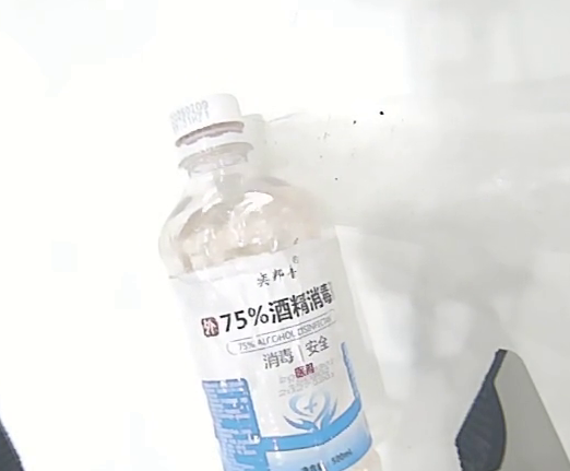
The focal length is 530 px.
In this picture, how far from the camera is the surface at (91, 171)?
1) 405 mm
2) 259 mm
2)
depth from camera for the surface at (91, 454)
1) 76 mm
2) 142 mm
3) 266 mm
3)
Estimate depth: the surface at (16, 351).
1) 454 mm
2) 268 mm
2)
If you stretched a string from the surface at (16, 351) straight to the surface at (388, 72), how long would it be?
1) 233 mm
2) 445 mm
3) 852 mm
4) 1632 mm
1)
Depth of the surface at (388, 72) from the viewer?
1) 61 mm
2) 243 mm
3) 31 mm
4) 122 mm
2)
quick q: the surface at (430, 376) under 300 mm from the cam?
1) No
2) Yes
2)
If you stretched a string from the surface at (562, 403) straight to the surface at (91, 171), how long would it be?
1) 36 mm
2) 131 mm
3) 69 mm
4) 249 mm
4)
